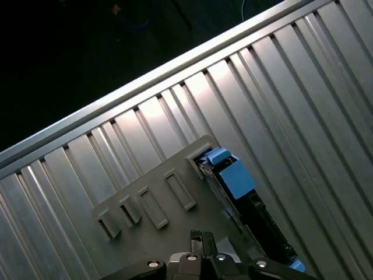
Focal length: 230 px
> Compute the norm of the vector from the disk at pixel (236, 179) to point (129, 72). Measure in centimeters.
108.1 cm
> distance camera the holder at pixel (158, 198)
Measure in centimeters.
33.2 cm
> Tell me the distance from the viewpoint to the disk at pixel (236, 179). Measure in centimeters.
18.7 cm
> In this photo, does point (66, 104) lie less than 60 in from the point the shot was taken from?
yes
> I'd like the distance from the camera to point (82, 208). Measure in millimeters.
337 mm
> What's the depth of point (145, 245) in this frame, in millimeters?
330 mm
